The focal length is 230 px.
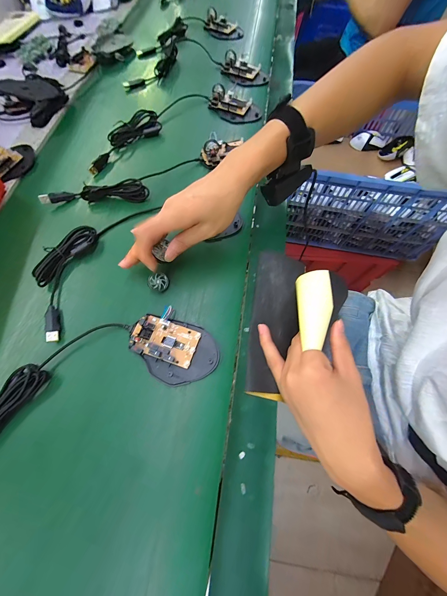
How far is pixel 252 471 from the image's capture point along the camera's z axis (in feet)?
0.78

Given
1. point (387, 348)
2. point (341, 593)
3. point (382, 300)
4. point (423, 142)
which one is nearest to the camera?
point (423, 142)

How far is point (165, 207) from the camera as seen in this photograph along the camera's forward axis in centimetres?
25.6

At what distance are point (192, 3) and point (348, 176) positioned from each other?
0.74 m

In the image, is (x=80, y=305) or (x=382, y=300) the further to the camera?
(x=382, y=300)

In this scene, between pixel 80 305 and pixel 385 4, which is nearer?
pixel 80 305

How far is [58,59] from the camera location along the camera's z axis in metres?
0.51

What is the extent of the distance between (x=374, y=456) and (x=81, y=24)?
1055mm

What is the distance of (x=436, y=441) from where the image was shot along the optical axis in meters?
0.28

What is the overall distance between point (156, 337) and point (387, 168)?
0.98 meters

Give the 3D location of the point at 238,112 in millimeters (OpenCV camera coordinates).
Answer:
(30, -362, 453)

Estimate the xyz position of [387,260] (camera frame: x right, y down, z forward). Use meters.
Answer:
(0.609, -0.138, 0.861)

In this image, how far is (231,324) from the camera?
0.30 m

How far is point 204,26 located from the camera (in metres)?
0.59

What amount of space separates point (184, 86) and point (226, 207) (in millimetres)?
439

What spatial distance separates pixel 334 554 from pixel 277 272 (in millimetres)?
1054

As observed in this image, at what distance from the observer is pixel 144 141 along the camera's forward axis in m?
0.43

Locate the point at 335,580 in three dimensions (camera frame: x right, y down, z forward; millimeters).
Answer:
(367, 924, 758)

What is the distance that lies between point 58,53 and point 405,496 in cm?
94.8

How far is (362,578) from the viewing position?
0.76 m

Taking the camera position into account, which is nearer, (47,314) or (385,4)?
(47,314)

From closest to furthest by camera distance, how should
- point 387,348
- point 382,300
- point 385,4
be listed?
point 387,348
point 382,300
point 385,4

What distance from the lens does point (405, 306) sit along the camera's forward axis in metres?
0.42
